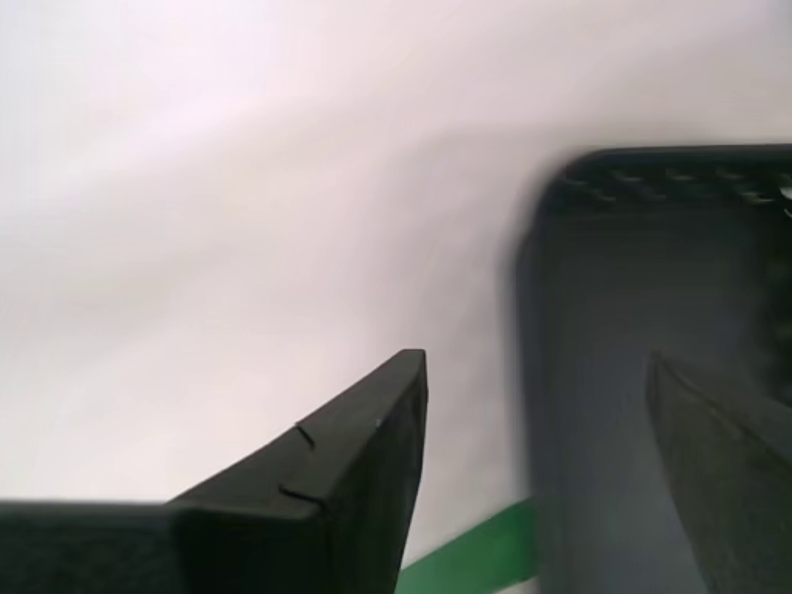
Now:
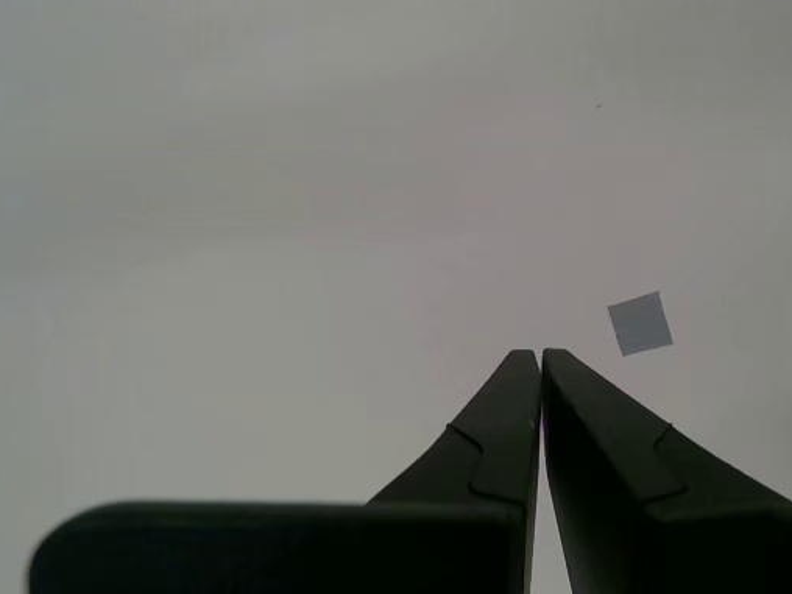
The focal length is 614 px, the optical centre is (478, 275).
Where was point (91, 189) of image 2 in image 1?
out of view
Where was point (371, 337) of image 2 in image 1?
out of view
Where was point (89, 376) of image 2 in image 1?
out of view
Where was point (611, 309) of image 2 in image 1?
out of view
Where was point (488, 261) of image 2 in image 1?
out of view
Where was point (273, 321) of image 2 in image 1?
out of view
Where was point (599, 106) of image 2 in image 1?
out of view
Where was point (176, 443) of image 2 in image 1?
out of view
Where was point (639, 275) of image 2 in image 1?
out of view
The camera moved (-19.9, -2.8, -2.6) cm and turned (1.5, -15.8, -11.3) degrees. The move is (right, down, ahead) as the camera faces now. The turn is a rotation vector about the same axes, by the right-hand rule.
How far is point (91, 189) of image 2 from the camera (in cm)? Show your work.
Match in image 1: out of view, so can't triangulate
Depth ≈ 33.8 cm
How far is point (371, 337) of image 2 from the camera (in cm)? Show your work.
Match in image 1: out of view, so can't triangulate
Depth ≈ 30.3 cm
